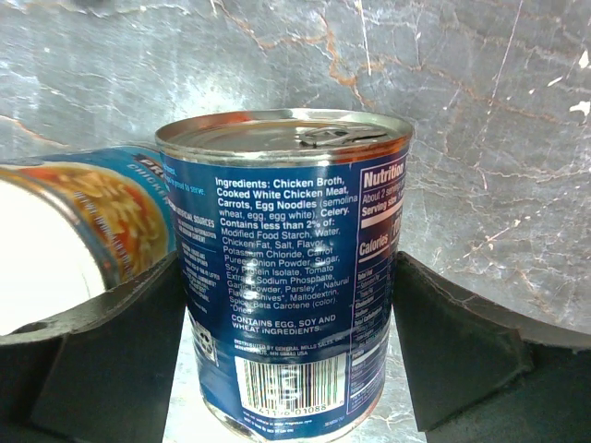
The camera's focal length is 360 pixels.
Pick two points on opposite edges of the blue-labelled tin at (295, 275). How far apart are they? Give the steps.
Real size ≈ 7.0 cm
Opposite edges: (184, 275), (392, 275)
Size in the image = 392 - 184 = 208 px
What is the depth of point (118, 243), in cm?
12.4
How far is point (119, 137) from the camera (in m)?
0.209
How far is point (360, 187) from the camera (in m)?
0.097
